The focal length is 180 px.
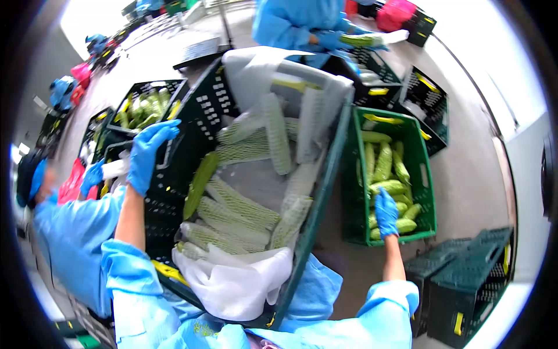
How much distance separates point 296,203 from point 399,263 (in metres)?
0.36

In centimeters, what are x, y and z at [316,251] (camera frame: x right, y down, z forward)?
(19.4, 43.2, 96.7)

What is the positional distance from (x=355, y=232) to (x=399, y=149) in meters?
0.53

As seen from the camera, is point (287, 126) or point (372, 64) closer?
point (287, 126)

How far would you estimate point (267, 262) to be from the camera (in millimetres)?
329

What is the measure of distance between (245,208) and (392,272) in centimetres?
48.5

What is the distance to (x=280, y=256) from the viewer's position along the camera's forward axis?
0.36 metres

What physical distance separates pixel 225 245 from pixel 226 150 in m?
0.32

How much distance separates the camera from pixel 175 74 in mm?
1252

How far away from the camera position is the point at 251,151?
611mm

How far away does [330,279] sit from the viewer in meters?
0.39

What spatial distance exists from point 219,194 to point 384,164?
0.72 m

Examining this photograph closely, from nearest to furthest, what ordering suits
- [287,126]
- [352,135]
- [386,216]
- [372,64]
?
[386,216]
[287,126]
[352,135]
[372,64]

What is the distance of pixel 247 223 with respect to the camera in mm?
541

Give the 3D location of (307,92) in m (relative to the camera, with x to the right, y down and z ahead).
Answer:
(0.066, -0.228, 0.444)

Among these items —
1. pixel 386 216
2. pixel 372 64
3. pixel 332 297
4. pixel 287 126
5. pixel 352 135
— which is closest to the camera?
pixel 332 297

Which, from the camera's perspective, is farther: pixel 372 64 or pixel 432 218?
pixel 372 64

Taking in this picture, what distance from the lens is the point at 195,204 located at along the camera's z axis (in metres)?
0.53

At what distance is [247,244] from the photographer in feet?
1.70

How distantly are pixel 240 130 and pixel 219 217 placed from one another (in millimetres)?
291

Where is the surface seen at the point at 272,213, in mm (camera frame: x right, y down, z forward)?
(-32, 114, 549)

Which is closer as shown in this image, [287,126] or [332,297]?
[332,297]

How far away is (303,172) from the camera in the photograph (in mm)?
592
